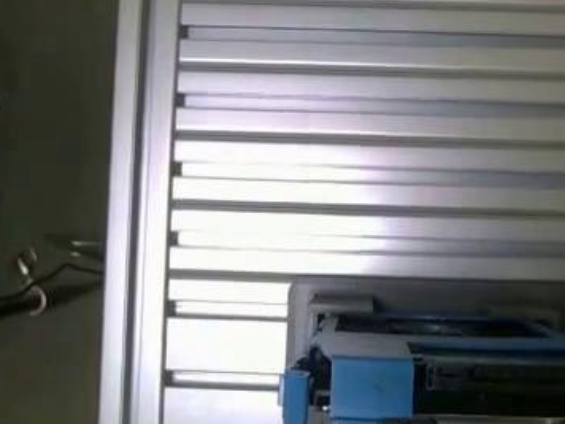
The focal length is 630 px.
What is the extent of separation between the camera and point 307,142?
0.359 meters

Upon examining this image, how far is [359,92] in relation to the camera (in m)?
0.355

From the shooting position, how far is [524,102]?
0.340 m

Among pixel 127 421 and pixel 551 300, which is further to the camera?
pixel 127 421

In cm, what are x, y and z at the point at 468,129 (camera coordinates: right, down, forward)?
(10.6, -4.7, 34.4)

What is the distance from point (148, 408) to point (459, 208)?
21.0 centimetres

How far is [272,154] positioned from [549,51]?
170mm

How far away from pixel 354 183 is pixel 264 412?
0.139 m

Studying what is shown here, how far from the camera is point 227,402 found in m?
0.362

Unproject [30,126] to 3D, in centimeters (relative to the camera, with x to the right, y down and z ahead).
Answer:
(-48.3, -16.7, 126.7)

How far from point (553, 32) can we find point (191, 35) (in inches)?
8.30

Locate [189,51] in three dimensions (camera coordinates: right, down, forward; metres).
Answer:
(-0.053, -0.094, 0.371)

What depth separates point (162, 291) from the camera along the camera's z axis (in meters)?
0.368

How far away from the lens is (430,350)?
0.720 feet

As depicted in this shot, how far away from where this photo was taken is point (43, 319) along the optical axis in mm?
1264

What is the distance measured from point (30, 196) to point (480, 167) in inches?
43.02

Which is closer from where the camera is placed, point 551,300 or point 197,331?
point 551,300

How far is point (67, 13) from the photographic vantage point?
1264 mm

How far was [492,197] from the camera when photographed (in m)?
0.342

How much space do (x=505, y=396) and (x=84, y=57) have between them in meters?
1.207

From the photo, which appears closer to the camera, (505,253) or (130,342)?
(505,253)
